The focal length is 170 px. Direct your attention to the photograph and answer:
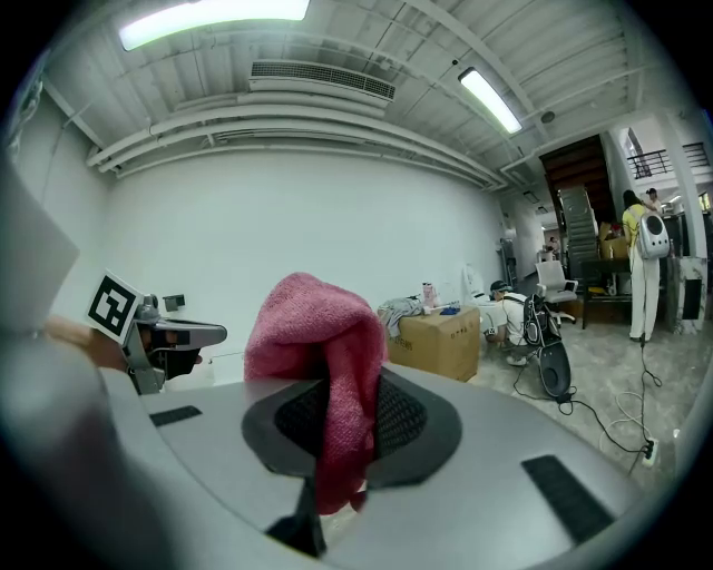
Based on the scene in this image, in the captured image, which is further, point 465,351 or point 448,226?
point 448,226

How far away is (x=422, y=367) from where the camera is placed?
1.206 m

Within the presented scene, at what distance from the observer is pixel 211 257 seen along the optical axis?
1.196 metres

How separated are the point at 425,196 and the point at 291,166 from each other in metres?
1.802

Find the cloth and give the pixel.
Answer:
[323,346]

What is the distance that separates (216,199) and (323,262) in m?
1.216

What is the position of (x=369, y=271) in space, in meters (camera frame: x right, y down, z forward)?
(0.095, -0.107, 1.792)

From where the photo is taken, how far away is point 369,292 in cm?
177.9

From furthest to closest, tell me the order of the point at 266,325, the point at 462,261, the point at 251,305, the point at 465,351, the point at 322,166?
the point at 462,261 → the point at 322,166 → the point at 251,305 → the point at 465,351 → the point at 266,325

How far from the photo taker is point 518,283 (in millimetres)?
3038

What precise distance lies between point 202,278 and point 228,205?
71.2 centimetres

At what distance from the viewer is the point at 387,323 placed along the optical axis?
60.48 inches

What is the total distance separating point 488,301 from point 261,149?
3.475m

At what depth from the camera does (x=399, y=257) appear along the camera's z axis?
1.955m

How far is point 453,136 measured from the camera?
1.870 meters

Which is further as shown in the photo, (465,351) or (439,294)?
(439,294)

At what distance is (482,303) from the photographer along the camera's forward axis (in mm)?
2082

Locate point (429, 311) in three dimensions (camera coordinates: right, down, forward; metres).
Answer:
(0.591, 0.258, 1.377)
